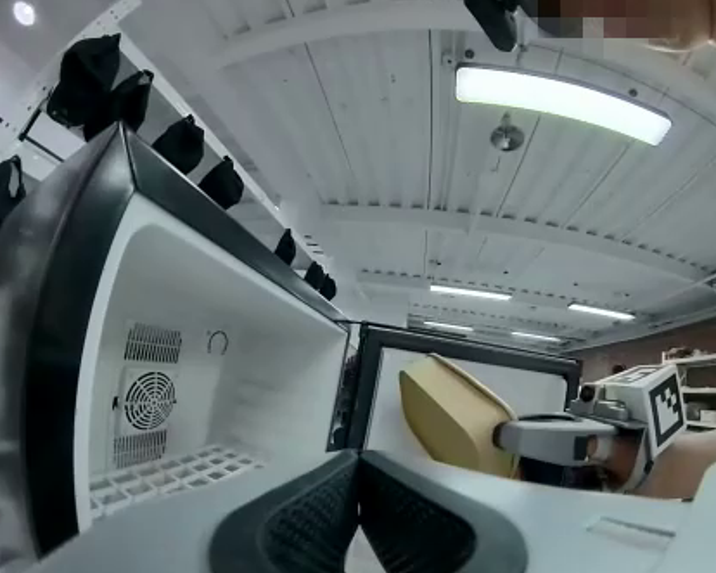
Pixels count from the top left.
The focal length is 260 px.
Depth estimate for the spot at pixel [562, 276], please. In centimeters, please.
330.0
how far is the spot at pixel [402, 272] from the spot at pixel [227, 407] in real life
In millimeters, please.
4193
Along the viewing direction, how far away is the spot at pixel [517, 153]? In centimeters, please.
178.4
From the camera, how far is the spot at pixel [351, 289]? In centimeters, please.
462.2
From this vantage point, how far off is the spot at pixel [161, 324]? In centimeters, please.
30.1
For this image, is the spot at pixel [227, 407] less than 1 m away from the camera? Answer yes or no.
Yes
